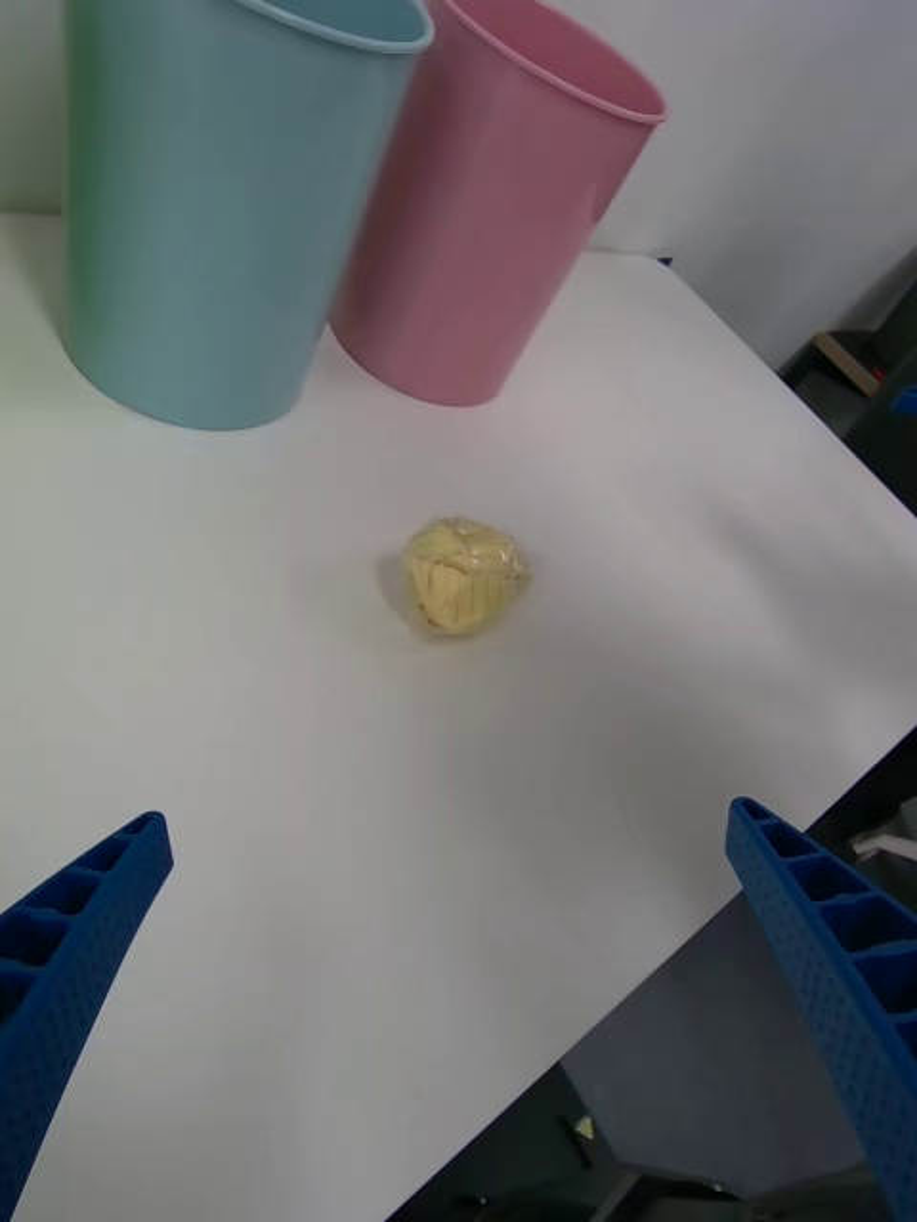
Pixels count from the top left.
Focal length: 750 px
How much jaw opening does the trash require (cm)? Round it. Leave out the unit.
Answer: 7
